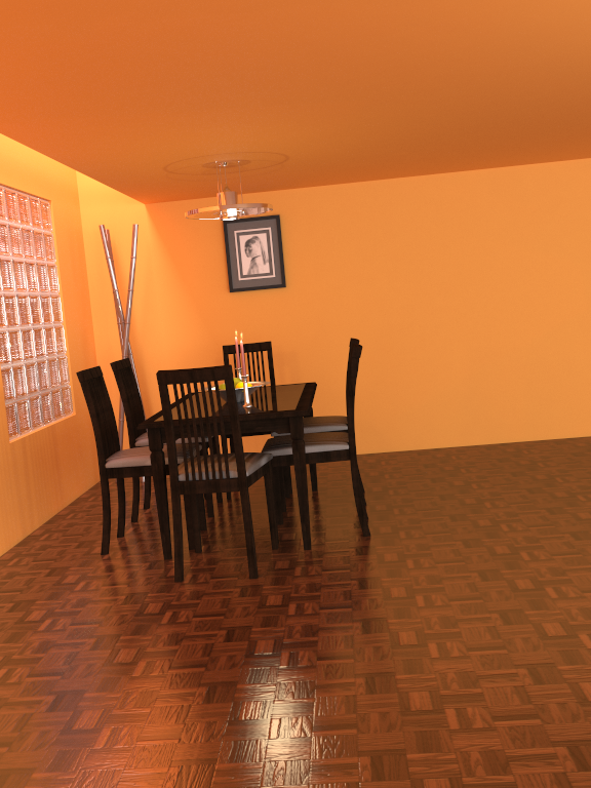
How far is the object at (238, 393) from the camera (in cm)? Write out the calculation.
Edges: (210, 384), (270, 386)
Physical size ~ 27.6 cm
Size in pixels = sqrt((270 - 210)**2 + (386 - 384)**2) = 60 px
Focal length ~ 910 px
Distance = focal length * physical size / size in pixels = 910 * 27.6 / 60 = 418.6 cm
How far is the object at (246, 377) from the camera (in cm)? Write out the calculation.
Edges: (241, 332), (248, 411)
Physical size ~ 34.3 cm
Size in pixels = sqrt((248 - 241)**2 + (411 - 332)**2) = 79 px
Distance = focal length * physical size / size in pixels = 910 * 34.3 / 79 = 395.1 cm
